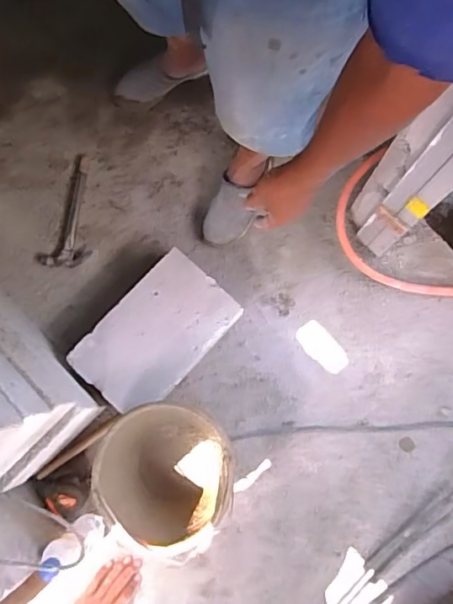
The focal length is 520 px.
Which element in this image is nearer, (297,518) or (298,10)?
(298,10)

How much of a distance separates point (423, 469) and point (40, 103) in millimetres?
1272

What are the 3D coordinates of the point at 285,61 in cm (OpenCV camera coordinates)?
(7.1, -28.8, 60.7)

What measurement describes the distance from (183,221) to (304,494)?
2.183 feet

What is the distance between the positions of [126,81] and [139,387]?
70.8 centimetres

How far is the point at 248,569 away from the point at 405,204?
2.619ft

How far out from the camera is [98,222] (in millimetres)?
1244

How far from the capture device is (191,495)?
1072mm

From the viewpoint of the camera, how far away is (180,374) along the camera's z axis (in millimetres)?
1082

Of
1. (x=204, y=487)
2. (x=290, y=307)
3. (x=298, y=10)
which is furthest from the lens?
(x=290, y=307)

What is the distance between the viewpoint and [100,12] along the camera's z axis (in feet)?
4.61

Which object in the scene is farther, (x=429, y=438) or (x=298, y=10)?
(x=429, y=438)

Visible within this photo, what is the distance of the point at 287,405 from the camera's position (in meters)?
1.16

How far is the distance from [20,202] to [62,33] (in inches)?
19.97

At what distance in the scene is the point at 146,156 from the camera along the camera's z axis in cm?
126.9

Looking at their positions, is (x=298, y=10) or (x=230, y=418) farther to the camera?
(x=230, y=418)

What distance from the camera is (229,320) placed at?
1.10m

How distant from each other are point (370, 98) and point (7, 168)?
1097mm

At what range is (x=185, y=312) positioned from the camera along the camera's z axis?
43.32 inches

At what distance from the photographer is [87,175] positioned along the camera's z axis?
4.107ft

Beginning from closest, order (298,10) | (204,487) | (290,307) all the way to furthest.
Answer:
(298,10), (204,487), (290,307)

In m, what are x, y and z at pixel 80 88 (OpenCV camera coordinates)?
(-0.368, -0.545, 1.320)

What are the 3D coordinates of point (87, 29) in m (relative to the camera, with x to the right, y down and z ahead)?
(-0.376, -0.746, 1.410)
